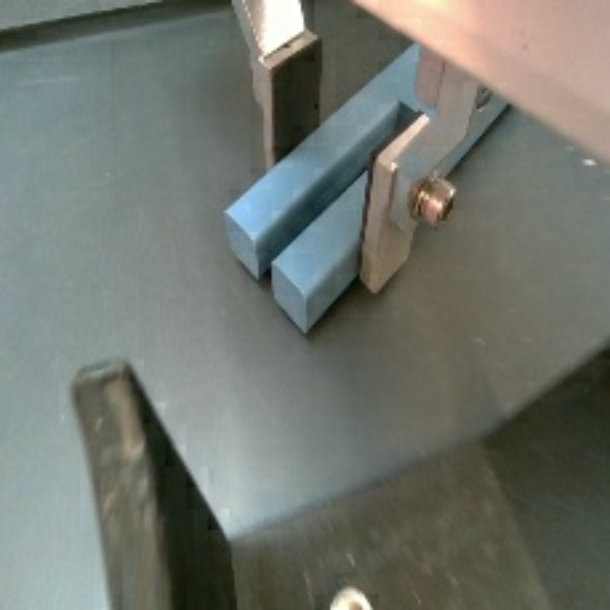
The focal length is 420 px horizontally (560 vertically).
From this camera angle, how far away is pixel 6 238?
0.159 m

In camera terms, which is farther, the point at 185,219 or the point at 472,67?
the point at 185,219

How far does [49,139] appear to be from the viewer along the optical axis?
0.183m

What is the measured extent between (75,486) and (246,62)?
0.161 meters

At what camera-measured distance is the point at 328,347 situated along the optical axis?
13.6 cm

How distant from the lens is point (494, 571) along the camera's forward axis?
0.327 feet

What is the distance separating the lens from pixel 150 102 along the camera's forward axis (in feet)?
0.635

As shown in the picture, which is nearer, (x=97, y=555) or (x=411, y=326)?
(x=97, y=555)

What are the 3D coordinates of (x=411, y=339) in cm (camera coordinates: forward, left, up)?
(13.6, -3.5, -0.8)

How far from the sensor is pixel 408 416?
125 mm

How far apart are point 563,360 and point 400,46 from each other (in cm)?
14.2

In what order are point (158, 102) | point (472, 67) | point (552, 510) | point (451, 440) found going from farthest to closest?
point (158, 102) > point (451, 440) > point (552, 510) > point (472, 67)

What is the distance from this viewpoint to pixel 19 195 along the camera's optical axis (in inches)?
6.64

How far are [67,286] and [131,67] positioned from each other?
10.3 centimetres

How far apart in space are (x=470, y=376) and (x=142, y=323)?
0.108m

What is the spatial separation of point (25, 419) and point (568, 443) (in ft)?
0.493

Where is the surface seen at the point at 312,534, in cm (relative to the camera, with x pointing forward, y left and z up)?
(10.5, -0.2, -4.3)

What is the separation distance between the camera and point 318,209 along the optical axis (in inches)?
5.65

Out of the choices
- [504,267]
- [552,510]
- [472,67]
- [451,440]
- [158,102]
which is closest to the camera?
[472,67]

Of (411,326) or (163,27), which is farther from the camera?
(163,27)

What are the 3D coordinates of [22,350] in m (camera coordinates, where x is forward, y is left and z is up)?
(0.137, 0.093, -0.011)

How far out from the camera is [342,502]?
0.354ft

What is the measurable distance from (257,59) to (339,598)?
0.370 ft
